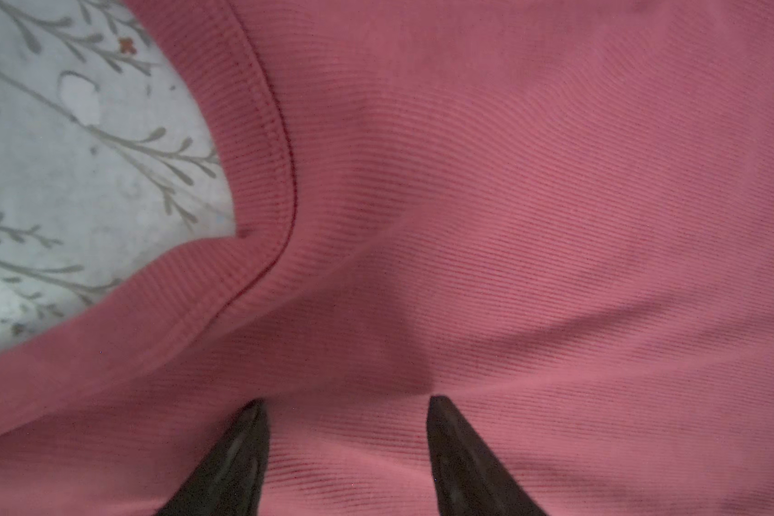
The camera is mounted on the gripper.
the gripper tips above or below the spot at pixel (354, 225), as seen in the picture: below
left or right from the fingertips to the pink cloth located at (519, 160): right
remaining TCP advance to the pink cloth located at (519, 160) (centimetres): 2.5
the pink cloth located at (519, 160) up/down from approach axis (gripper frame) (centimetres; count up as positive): 6.7
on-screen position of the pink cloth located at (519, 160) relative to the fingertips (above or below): above
